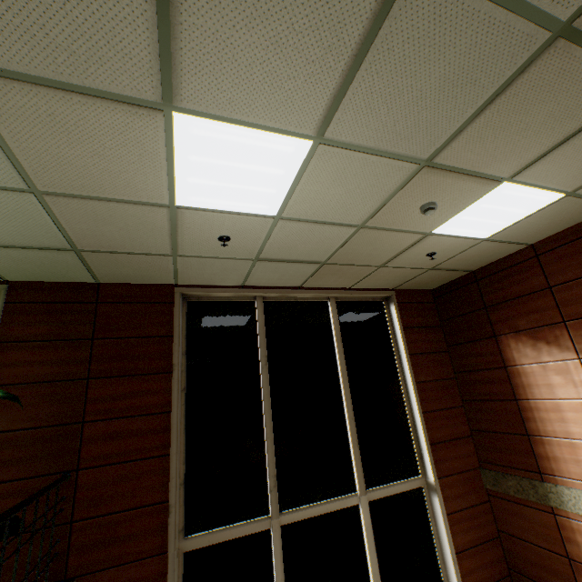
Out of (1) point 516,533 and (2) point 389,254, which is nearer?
(2) point 389,254

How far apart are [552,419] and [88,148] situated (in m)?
6.15

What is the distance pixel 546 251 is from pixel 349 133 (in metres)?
3.93

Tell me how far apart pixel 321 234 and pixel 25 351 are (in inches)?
151

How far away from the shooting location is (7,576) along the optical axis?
289 cm

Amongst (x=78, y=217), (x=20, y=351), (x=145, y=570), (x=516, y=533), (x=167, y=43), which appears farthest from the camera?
(x=516, y=533)

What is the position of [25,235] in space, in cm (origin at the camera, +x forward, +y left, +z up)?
(284, 259, 54)

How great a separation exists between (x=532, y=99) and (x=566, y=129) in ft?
1.90

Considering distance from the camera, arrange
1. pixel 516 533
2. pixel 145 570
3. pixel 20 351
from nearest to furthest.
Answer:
pixel 145 570 → pixel 20 351 → pixel 516 533

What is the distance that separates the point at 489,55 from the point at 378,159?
862 millimetres

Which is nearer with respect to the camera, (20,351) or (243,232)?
(243,232)

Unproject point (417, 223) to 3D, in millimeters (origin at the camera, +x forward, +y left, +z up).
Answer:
(3404, -1484, 793)

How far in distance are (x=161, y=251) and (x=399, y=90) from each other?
282cm

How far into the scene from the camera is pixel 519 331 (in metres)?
4.52

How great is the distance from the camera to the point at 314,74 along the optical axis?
1662mm

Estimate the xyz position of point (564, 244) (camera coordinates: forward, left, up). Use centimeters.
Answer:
(400, -376, 64)

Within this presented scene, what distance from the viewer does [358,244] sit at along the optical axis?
148 inches

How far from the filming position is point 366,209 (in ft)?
9.91

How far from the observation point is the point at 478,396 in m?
5.12

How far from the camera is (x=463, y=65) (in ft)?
5.58

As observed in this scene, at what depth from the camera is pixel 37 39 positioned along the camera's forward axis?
54.2 inches

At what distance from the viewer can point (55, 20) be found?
4.32ft
